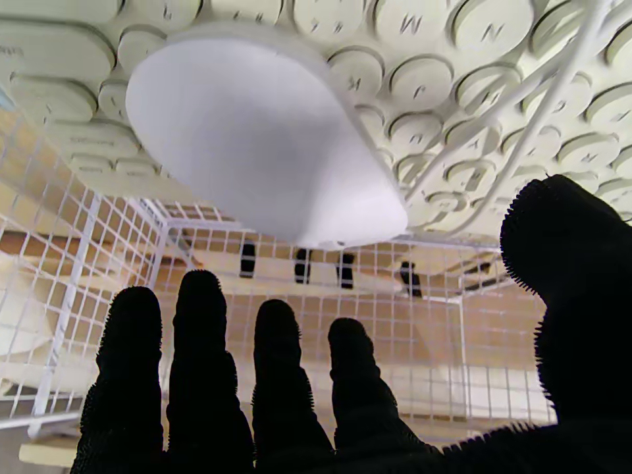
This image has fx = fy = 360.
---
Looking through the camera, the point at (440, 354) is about 43 cm away.
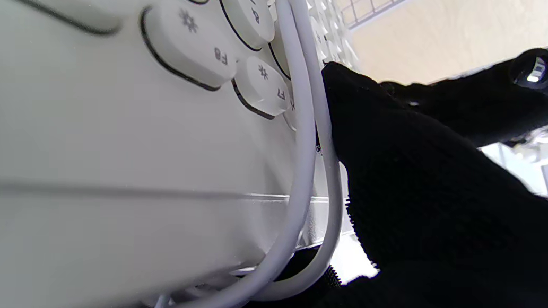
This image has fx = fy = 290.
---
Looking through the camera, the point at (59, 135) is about 5 cm away.
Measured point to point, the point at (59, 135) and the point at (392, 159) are 7 cm apart.
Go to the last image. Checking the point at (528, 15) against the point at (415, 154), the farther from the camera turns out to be the point at (528, 15).
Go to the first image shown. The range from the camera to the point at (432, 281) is 46 cm.
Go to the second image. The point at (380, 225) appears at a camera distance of 7 cm.
